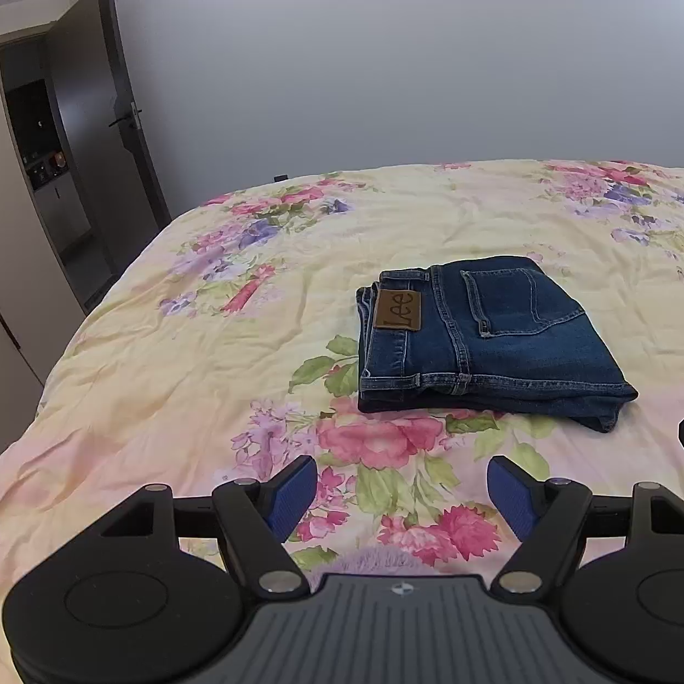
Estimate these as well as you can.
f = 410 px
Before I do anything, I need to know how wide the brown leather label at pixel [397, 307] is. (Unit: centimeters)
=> 5.2 cm.
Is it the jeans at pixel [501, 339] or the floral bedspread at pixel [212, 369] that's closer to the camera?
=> The jeans.
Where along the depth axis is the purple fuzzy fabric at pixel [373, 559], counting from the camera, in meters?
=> 0.285 m.
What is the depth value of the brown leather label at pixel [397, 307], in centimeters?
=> 47.1 cm.
